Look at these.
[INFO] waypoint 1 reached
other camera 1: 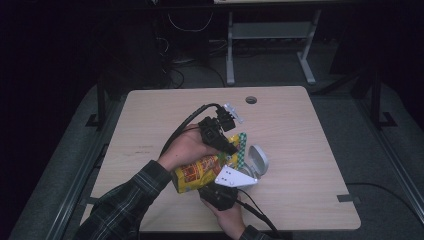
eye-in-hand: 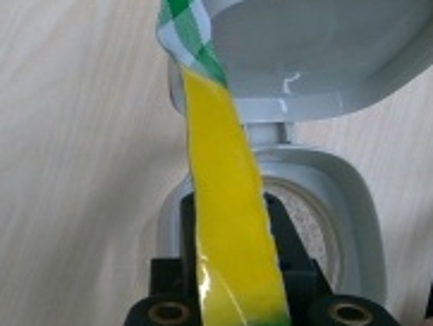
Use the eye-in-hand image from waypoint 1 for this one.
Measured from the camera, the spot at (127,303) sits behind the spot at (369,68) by 3 inches.
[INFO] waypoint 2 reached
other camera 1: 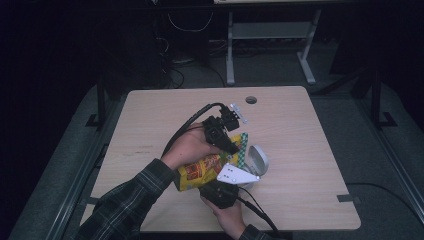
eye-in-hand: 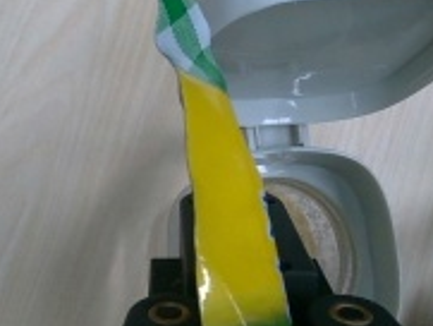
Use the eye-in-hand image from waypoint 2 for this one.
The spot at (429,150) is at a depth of 12 inches.
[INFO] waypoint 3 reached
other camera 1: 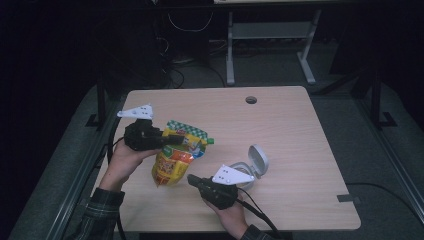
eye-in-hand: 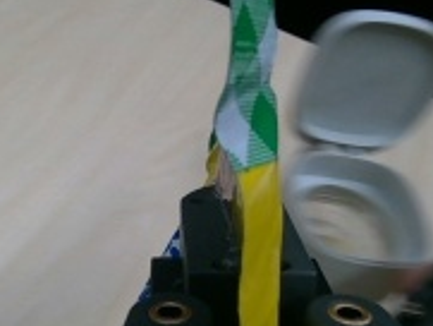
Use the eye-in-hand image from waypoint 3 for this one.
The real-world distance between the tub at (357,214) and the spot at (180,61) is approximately 11 inches.
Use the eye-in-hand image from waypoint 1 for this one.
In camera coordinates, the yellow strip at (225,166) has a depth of 3 inches.
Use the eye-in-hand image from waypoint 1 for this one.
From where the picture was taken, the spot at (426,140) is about 13 inches away.
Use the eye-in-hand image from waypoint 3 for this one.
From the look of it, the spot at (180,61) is 20 inches from the camera.
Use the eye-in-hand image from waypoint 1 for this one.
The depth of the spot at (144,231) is 11 inches.
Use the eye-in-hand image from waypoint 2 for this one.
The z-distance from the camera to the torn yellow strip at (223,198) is 3 inches.
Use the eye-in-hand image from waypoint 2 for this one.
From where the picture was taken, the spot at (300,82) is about 7 inches away.
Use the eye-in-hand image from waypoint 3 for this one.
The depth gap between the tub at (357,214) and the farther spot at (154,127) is 5 inches.
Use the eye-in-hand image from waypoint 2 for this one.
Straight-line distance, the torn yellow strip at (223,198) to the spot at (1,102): 9 inches.
